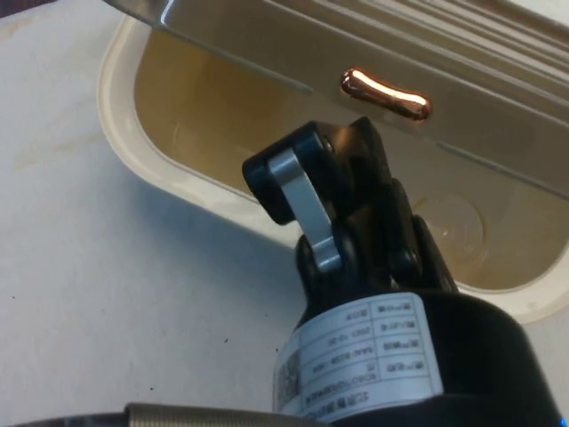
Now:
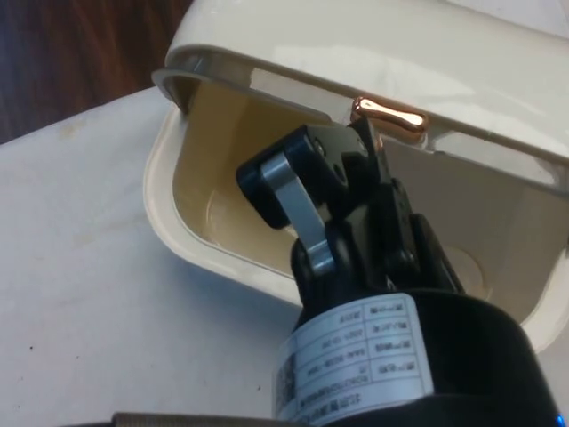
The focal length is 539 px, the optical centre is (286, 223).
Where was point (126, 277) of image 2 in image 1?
[77, 206]
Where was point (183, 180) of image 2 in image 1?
[150, 88]
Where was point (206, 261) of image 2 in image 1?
[176, 186]
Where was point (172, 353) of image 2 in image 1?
[130, 295]
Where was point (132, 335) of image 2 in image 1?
[83, 273]
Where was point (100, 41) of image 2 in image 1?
out of view
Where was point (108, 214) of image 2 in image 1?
[57, 131]
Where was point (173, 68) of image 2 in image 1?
out of view
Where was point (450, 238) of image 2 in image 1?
[449, 181]
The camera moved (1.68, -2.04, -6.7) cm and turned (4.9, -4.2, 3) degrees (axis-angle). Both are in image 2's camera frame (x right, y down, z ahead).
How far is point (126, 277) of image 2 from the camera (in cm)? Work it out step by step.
Match in image 1: (77, 206)
Lens distortion: small
With the camera's turn undone = (77, 206) rotated by (-4.9, 4.2, -3) degrees = (122, 262)
Shift in y = 262 - 277 = -15 px
Pixels from centre = 262 - 223 = 39 px
Depth = (focal length * move down - pixels from centre * move ahead) / shift = (539 * (-2.04) - 39 * (-6.7)) / (-15) = (-1099.56 - (-261.3)) / (-15) = -838.26 / (-15) = 55.9 cm
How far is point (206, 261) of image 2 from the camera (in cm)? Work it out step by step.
Match in image 1: (176, 186)
Lens distortion: small
With the camera's turn undone = (176, 186) rotated by (-4.9, 4.2, -3) degrees = (216, 237)
Shift in y = 237 - 261 = -24 px
Pixels from centre = 237 - 223 = 14 px
Depth = (focal length * move down - pixels from centre * move ahead) / shift = (539 * (-2.04) - 14 * (-6.7)) / (-24) = (-1099.56 - (-93.8)) / (-24) = -1005.76 / (-24) = 41.9 cm
